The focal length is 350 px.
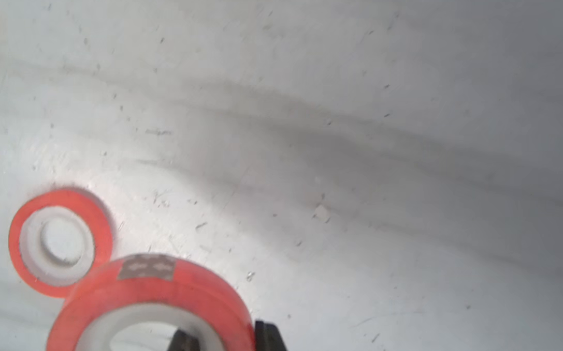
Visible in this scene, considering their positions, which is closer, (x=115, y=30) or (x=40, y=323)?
(x=115, y=30)

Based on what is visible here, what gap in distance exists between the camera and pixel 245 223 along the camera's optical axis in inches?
7.01

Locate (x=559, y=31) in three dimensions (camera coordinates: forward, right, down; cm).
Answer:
(17.7, 12.6, -6.3)

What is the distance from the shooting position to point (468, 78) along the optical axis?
177mm

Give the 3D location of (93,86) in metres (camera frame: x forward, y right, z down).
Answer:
(0.158, -0.094, -0.042)

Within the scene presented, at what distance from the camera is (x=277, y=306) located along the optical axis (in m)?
0.187

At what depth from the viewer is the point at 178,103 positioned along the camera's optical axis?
6.46 inches

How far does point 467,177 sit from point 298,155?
0.083 meters

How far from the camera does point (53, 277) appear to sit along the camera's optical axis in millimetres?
171

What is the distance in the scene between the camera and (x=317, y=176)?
0.178 m

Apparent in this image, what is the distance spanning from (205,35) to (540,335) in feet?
0.714

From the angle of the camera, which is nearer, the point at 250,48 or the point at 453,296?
the point at 250,48

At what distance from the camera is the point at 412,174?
182 millimetres

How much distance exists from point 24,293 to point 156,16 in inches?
6.03

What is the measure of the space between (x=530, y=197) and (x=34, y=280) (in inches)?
9.88

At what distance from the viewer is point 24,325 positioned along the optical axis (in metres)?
0.175

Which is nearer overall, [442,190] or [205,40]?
[205,40]

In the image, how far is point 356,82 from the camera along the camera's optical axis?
17.2cm

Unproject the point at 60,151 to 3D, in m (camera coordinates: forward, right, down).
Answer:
(0.162, -0.113, -0.011)

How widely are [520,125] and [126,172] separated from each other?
19.3 centimetres
